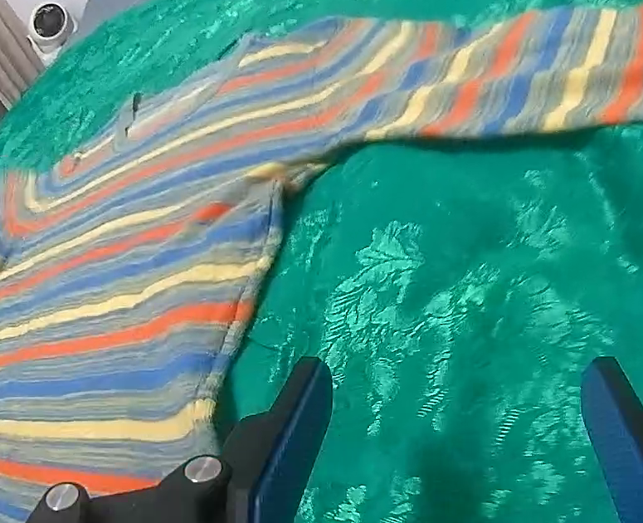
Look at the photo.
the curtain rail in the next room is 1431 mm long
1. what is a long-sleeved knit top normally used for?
It's worn on the upper body to keep warm.
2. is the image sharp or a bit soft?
It's a bit soft, with fine detail slightly smeared.
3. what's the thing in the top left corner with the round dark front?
It's a small white device with a round black face, possibly a camera.
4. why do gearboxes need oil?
Oil reduces friction and wear between the gear teeth and helps carry away heat.
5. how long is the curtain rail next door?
1431 mm
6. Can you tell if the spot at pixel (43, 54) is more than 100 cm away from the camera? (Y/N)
Y
